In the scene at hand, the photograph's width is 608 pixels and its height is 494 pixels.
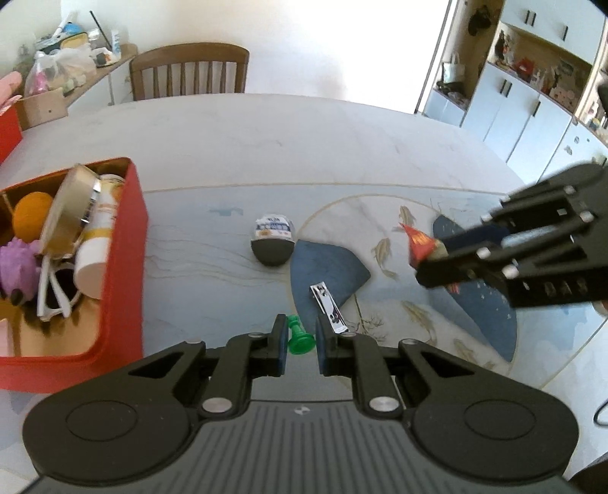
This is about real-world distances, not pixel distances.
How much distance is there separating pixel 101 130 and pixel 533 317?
66.5 cm

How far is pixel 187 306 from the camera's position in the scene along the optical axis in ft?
0.645

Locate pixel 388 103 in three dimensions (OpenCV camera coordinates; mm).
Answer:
(423, -725, 1197)

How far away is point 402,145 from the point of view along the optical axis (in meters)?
0.429

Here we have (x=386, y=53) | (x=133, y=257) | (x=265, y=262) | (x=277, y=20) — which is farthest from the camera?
(x=386, y=53)

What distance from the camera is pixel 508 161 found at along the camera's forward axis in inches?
69.40

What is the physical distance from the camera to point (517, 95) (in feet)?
4.814

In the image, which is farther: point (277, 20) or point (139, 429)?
point (277, 20)

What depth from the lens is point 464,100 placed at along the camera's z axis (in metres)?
2.165

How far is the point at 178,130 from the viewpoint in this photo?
0.364m

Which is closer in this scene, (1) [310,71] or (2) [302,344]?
(2) [302,344]

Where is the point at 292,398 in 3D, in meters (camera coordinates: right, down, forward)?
(-0.005, 0.093, 0.165)

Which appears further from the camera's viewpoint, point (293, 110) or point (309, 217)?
point (293, 110)

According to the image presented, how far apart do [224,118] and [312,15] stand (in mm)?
840

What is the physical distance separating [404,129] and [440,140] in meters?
0.083

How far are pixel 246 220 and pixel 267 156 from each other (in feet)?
0.388

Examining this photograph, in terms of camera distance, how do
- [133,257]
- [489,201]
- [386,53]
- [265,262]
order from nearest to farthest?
1. [133,257]
2. [265,262]
3. [489,201]
4. [386,53]

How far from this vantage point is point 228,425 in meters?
0.052

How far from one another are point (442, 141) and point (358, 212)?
0.344 m

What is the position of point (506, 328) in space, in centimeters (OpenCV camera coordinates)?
(20.3, 7.5, 21.9)

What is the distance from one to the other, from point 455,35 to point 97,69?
3.111 metres

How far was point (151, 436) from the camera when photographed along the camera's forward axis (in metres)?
0.045

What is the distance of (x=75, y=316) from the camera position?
16.8 centimetres
